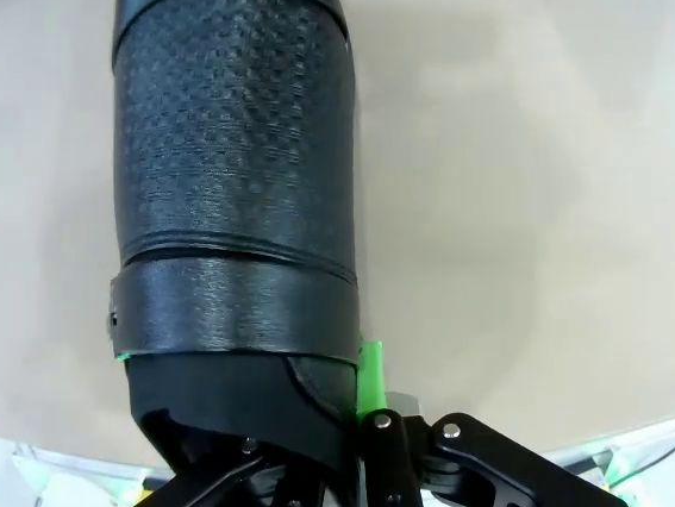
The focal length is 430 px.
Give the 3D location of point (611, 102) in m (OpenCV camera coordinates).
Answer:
(0.120, -0.067, 0.156)

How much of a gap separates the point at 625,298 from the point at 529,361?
0.208 ft

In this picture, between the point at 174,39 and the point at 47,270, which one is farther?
the point at 47,270

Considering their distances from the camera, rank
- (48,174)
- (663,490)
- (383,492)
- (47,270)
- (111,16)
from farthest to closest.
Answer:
1. (663,490)
2. (47,270)
3. (48,174)
4. (111,16)
5. (383,492)

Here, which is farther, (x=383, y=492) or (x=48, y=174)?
(x=48, y=174)

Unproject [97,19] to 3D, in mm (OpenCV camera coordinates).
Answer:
(-104, -99, 145)

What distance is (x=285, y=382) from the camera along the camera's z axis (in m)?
0.098

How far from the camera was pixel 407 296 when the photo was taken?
0.638 feet

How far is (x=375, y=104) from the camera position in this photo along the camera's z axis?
0.161m

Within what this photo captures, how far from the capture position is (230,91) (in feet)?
0.322

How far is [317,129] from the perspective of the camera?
0.109 meters

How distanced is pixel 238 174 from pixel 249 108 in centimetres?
1.7

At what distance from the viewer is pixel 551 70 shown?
15.2cm

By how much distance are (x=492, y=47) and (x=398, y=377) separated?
0.161 metres

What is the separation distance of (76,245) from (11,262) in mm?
53

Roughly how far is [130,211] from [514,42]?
0.497ft

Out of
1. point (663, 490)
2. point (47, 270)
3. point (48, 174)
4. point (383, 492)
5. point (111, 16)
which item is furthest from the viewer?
point (663, 490)

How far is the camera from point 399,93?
0.159 m

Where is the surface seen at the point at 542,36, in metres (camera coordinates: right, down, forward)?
(0.083, -0.089, 0.147)

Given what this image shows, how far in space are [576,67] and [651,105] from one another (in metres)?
0.046

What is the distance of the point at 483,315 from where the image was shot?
19.8 centimetres

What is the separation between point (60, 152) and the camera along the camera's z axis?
16.9 cm
